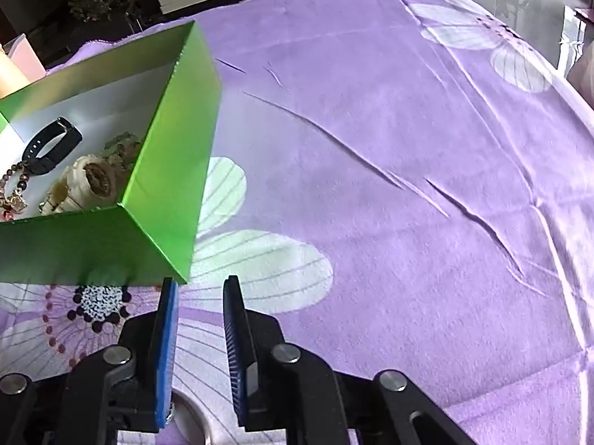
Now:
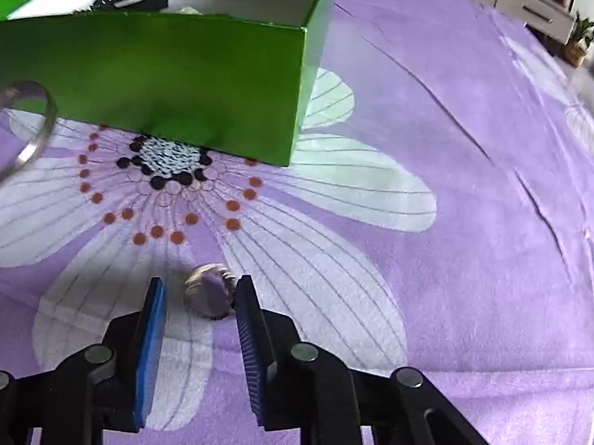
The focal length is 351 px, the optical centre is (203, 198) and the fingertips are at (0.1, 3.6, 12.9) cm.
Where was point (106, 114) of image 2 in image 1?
[54, 273]
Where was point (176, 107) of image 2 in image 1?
[98, 255]
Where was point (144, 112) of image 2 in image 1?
[78, 265]
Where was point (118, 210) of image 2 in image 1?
[76, 355]
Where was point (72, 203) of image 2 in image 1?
[47, 356]
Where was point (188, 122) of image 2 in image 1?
[110, 265]
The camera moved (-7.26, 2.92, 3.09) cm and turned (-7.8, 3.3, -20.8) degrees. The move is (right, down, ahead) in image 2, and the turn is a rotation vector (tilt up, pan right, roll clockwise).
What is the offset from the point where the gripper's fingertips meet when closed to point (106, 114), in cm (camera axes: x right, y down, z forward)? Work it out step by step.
Same point in image 1: (54, 273)
Lens distortion: too large to triangulate
Depth by eye ≈ 18.9 cm
Right of the camera ≈ -5.5 cm
Down from the camera ≈ -4.7 cm
From the fingertips = (right, down, depth) − fingertips = (-5.5, -4.7, 18.9) − (0.1, 3.6, 12.9) = (-5.6, -8.3, 6.0) cm
Between the fingers? no
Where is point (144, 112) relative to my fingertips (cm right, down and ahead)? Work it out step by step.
Same point in image 1: (78, 265)
Lens distortion: too large to triangulate
Depth by eye ≈ 17.5 cm
Right of the camera = (x − centre x) × depth / focal length = (144 − 203) × 17.5 / 351 = -2.9 cm
Down from the camera = (y − centre y) × depth / focal length = (112 − 198) × 17.5 / 351 = -4.3 cm
From the fingertips = (right, down, depth) − fingertips = (-2.9, -4.3, 17.5) − (0.1, 3.6, 12.9) = (-3.0, -7.9, 4.6) cm
Between the fingers? no
